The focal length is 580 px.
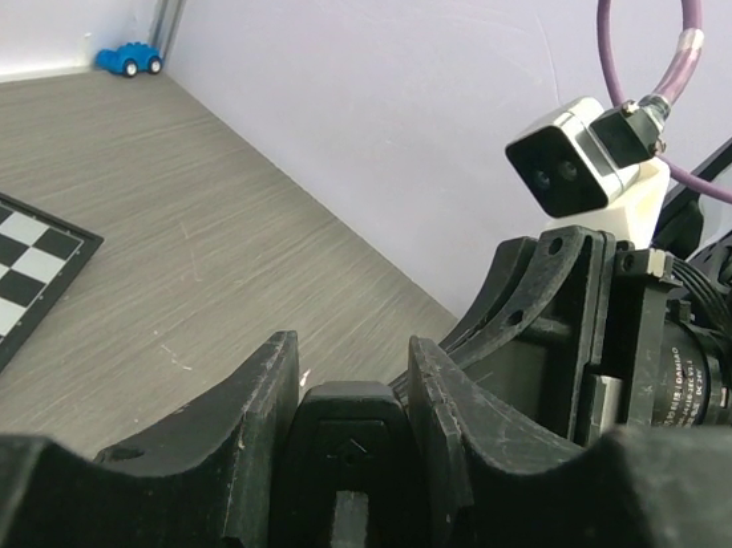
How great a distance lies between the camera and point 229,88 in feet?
3.037

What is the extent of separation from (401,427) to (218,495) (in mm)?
42

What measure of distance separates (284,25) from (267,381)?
833 mm

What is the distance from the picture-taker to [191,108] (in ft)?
2.962

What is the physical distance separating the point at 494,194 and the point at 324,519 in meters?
0.723

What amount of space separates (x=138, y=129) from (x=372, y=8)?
36.3 centimetres

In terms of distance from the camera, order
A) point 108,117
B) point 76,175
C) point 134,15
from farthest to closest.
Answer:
point 134,15
point 108,117
point 76,175

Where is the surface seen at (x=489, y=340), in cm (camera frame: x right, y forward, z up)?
(4.3, 20.0, -2.3)

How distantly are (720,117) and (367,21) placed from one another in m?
0.452

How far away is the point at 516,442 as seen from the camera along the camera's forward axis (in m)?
0.079

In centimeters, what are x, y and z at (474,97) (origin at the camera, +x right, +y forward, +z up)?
(14.2, 75.2, 23.1)

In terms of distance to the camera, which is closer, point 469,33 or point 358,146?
point 469,33

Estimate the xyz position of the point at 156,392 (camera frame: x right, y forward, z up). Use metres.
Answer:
(-0.198, 0.537, -0.111)

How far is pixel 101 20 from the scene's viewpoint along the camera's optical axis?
0.840 meters

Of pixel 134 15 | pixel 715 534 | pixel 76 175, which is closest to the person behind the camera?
pixel 715 534

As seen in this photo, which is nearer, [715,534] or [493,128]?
[715,534]

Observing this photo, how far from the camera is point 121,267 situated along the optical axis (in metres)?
0.616

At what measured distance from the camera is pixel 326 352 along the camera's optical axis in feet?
2.223

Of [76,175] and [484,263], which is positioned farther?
[484,263]

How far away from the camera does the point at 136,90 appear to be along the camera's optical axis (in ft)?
2.830

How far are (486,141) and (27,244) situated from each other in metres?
0.555

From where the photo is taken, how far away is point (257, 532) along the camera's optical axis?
94 millimetres

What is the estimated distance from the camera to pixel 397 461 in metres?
0.105
